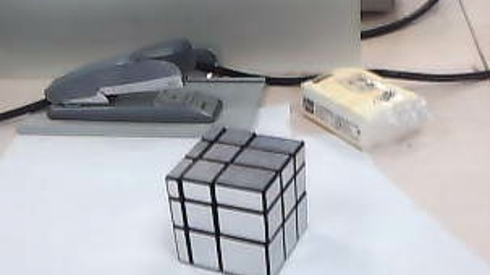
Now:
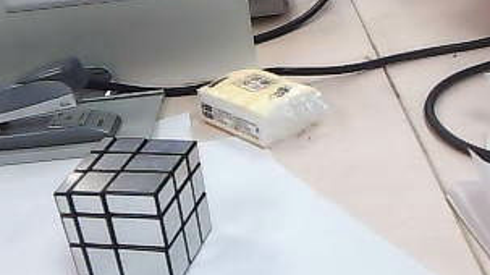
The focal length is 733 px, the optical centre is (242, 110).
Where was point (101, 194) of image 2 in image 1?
[210, 184]
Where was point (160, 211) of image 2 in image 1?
[266, 207]
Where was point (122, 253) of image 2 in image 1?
[223, 241]
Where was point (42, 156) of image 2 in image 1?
[147, 131]
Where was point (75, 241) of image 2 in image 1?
[179, 224]
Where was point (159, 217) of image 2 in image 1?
[263, 213]
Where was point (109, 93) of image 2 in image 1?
[211, 75]
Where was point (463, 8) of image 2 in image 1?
out of view
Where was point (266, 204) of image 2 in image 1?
[363, 209]
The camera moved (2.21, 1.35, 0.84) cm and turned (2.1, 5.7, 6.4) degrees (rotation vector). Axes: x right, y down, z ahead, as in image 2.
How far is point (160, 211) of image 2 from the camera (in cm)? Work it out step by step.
Match in image 1: (266, 207)
Lens distortion: small
Without the rotation = (266, 207) rotated by (-2.1, -5.7, -6.4) degrees = (205, 235)
Parallax in x = 205 - 160 = 45 px
Pixels from centre = 205 - 242 = -37 px
Depth = (focal length * move right - pixels from centre * move ahead) / parallax = (733 * 2.21 - (-37) * 0.84) / 45 = (1619.93 - (-31.08)) / 45 = 1651.01 / 45 = 36.7 cm
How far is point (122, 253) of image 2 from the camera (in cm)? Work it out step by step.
Match in image 1: (223, 241)
Lens distortion: small
Without the rotation = (223, 241) rotated by (-2.1, -5.7, -6.4) degrees = (166, 275)
Parallax in x = 166 - 122 = 44 px
Pixels from centre = 166 - 242 = -76 px
Depth = (focal length * move right - pixels from centre * move ahead) / parallax = (733 * 2.21 - (-76) * 0.84) / 44 = (1619.93 - (-63.84)) / 44 = 1683.77 / 44 = 38.3 cm
